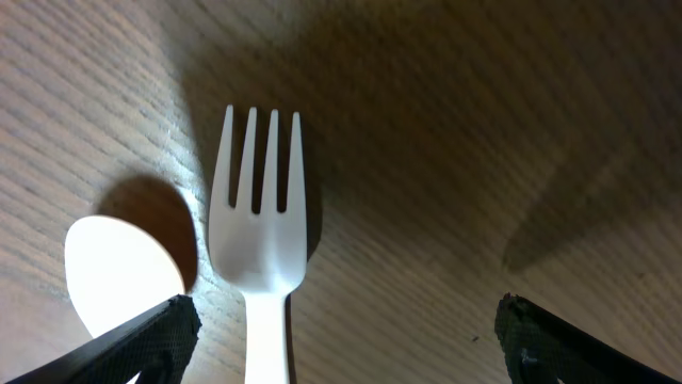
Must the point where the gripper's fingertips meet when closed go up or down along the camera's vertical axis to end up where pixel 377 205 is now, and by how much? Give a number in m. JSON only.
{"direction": "up", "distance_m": 0.030}

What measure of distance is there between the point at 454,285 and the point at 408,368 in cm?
4.3

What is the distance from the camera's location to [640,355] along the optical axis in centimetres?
12.2

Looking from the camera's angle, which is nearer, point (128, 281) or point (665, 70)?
point (665, 70)

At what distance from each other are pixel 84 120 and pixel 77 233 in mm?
31

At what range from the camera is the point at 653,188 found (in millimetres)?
90

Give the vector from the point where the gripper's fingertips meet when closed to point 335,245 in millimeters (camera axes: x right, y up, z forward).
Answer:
(-2, 18, 6)

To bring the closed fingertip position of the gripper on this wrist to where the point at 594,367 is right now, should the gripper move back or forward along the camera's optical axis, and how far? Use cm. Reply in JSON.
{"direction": "back", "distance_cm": 3.5}

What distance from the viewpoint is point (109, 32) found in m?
0.07

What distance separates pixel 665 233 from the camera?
0.10 m

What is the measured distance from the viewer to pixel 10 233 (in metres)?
0.10

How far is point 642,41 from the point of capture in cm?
7.3

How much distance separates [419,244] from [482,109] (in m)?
0.04

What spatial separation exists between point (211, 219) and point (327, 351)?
6.7 centimetres

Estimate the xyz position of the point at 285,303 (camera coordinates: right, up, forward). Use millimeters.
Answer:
(-19, -36, 113)

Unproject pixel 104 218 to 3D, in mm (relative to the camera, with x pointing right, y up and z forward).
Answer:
(-64, -7, 92)

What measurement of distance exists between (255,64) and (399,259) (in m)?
0.07

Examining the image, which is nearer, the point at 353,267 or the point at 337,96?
the point at 337,96

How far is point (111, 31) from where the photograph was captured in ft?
0.24

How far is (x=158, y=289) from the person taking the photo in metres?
0.10

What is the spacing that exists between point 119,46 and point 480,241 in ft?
0.34

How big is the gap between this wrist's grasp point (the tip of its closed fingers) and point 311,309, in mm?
22

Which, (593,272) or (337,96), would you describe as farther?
(593,272)

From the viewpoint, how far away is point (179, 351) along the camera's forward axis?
0.09 m

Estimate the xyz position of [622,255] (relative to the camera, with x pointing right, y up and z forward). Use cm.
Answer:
(8.2, -1.8, 10.1)
